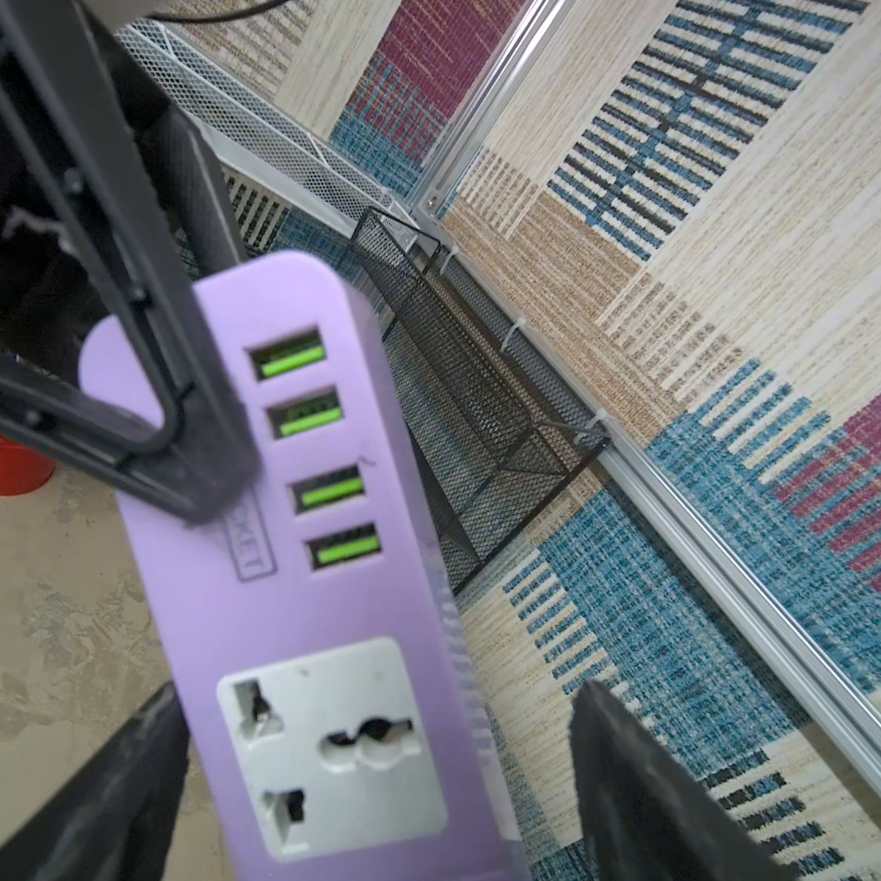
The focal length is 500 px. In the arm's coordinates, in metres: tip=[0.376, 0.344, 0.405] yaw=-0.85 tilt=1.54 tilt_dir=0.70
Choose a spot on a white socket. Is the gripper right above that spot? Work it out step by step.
White socket: at (332, 792)
Where the gripper would land: (386, 718)
Offset right in the image ≈ -0.008 m
Offset up in the image ≈ -0.012 m
Image right, in the arm's axes = (cos(yaw), sin(yaw)) = (cos(-0.85), sin(-0.85)) = (0.660, -0.751)
Image up, in the arm's axes = (-sin(yaw), cos(yaw)) = (0.751, 0.660)
Move = offset right × image right + offset up × image up = -0.008 × (0.660, -0.751) + (-0.012) × (0.751, 0.660) = (-0.014, -0.002) m
New position = tip + move = (0.376, 0.344) + (-0.014, -0.002) = (0.362, 0.342) m
Length of the move = √((-0.014)² + (-0.002)²) = 0.014 m
Lined up (within 0.02 m)? 0.014 < 0.02, so yes
